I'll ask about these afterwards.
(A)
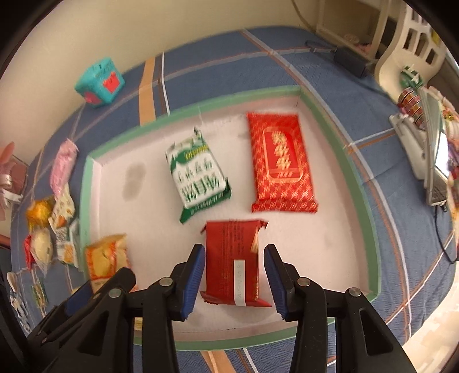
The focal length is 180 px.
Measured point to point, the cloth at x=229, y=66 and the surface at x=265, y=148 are 176 mm apart.
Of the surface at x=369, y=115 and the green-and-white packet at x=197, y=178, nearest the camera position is the green-and-white packet at x=197, y=178.
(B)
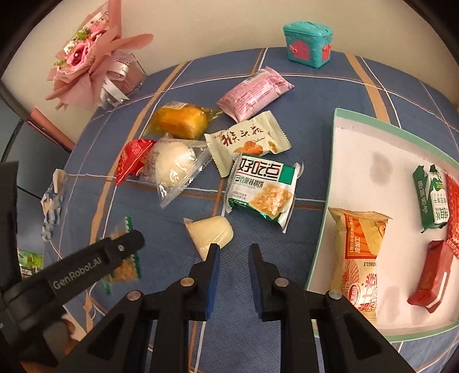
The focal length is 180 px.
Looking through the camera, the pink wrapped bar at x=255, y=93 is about 195 mm away.
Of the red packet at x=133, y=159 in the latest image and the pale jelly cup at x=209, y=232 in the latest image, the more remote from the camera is the red packet.
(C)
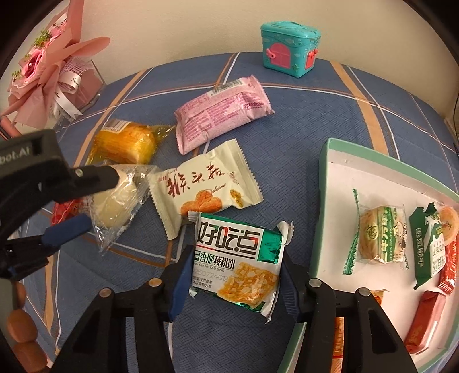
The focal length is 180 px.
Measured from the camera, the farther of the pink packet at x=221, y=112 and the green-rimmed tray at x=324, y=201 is the pink packet.
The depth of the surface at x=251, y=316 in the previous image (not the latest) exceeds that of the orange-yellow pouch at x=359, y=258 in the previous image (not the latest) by 42 mm.
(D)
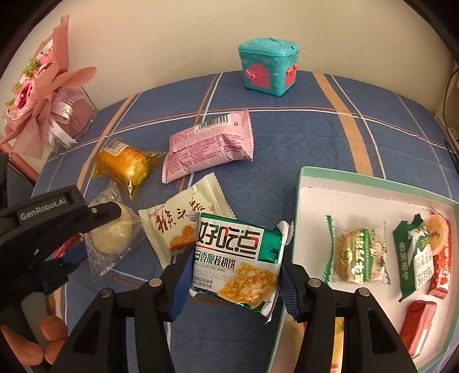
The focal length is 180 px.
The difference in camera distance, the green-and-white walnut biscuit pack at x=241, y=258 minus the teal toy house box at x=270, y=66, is -87 mm.
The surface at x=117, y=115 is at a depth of 299 mm.
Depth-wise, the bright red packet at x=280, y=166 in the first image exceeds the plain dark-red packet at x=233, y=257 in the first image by 27 mm.
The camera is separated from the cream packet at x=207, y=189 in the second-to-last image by 134 mm.
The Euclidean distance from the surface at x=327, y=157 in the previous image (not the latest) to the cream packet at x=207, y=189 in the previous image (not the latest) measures 97 mm.
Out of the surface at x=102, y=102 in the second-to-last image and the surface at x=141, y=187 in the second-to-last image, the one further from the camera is the surface at x=102, y=102 in the second-to-last image.
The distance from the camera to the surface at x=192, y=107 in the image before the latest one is 153 mm.
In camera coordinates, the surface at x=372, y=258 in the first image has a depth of 113 mm.
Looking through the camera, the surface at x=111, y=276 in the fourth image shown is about 155 mm away.
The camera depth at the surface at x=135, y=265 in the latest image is 157 mm.
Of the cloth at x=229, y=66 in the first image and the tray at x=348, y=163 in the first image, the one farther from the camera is the cloth.
